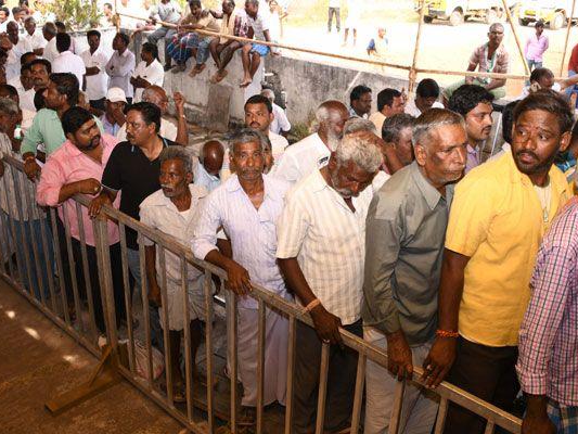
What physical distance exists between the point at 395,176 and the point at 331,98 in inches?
329

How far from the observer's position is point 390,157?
14.9 feet

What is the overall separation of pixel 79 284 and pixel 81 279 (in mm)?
52

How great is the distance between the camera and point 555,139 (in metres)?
2.85

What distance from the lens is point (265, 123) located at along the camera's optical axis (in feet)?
17.6

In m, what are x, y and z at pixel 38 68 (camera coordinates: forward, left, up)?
(6.82, 2.86, 1.69)

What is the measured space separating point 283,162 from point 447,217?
2.18 m

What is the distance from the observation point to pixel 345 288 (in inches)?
133

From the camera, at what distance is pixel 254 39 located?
1217cm

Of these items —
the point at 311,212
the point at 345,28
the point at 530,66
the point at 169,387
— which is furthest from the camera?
the point at 345,28

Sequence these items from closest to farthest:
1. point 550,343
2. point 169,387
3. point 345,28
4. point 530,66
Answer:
point 550,343 → point 169,387 → point 530,66 → point 345,28

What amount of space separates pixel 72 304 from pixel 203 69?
8353 mm

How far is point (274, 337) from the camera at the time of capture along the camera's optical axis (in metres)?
3.98

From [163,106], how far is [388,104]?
2440 millimetres

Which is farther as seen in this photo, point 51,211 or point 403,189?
point 51,211

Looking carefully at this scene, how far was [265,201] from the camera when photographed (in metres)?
3.71

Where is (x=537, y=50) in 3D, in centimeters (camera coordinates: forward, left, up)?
(1556, -633, 424)

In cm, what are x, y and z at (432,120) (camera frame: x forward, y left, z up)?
(290, -68, 46)

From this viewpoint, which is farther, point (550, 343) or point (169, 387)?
point (169, 387)

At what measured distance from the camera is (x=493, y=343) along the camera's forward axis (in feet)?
9.87

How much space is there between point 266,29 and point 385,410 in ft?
34.7

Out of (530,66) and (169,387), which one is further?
(530,66)

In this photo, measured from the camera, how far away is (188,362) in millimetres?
3790
